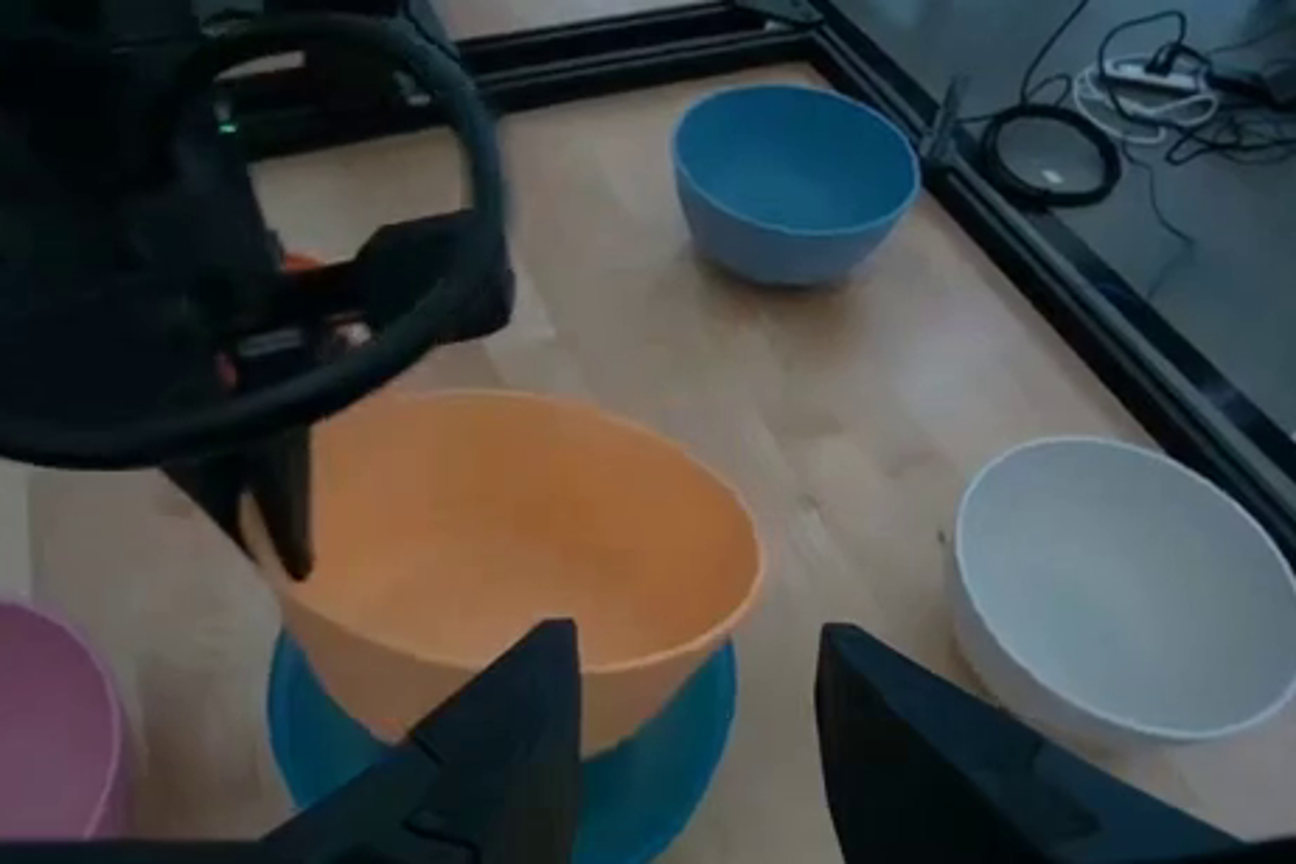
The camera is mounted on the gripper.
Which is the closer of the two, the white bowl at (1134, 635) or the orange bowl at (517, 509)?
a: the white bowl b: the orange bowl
b
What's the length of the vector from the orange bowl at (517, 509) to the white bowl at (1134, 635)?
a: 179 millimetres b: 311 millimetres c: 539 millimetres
b
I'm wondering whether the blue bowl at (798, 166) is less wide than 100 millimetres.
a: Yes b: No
b
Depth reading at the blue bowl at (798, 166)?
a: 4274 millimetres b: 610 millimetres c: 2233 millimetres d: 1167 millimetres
b
